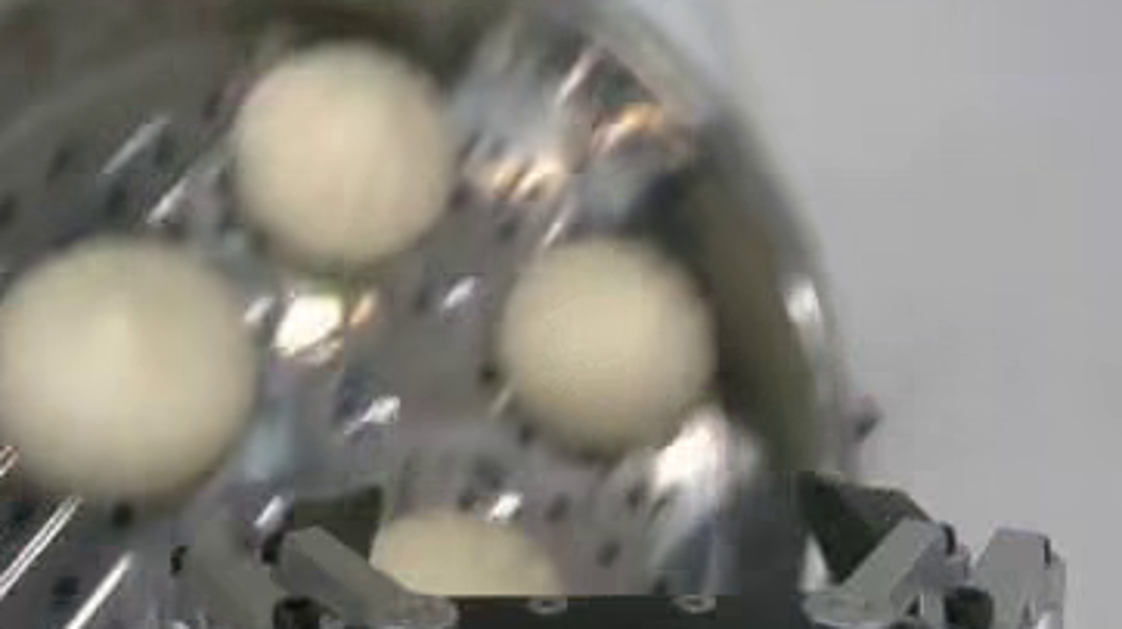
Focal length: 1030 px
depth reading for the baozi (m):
0.326
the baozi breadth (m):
0.073
